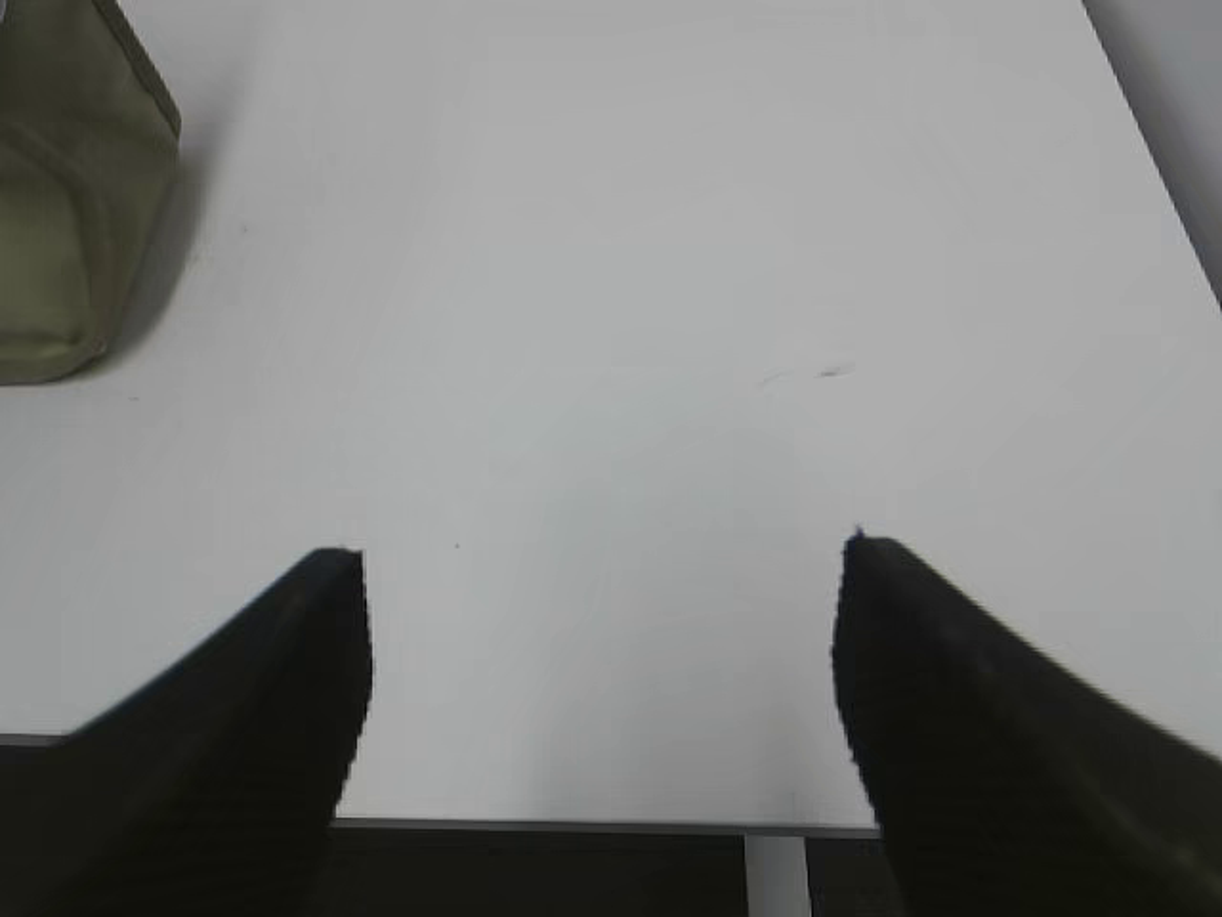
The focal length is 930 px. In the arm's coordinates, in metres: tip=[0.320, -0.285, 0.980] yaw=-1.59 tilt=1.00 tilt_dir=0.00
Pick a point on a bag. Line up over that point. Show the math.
Bag: at (77, 191)
Going straight down, the gripper lands at: (613, 867)
Error right in the image ≈ -0.199 m
Error up in the image ≈ 0.227 m
Image right, in the arm's axes = (cos(yaw), sin(yaw)) = (cos(-1.59), sin(-1.59)) = (-0.019, -1.000)
Image up, in the arm's axes = (-sin(yaw), cos(yaw)) = (1.000, -0.019)
Move = error right · image right + error up · image up = -0.199 · (-0.019, -1.000) + 0.227 · (1.000, -0.019) = (0.231, 0.195) m
Goal = tip + move = (0.320, -0.285) + (0.231, 0.195) = (0.551, -0.090) m
Distance to move = √(0.231² + 0.195²) = 0.302 m
Lined up already (within 0.02 m)? 0.302 ≥ 0.02, so no
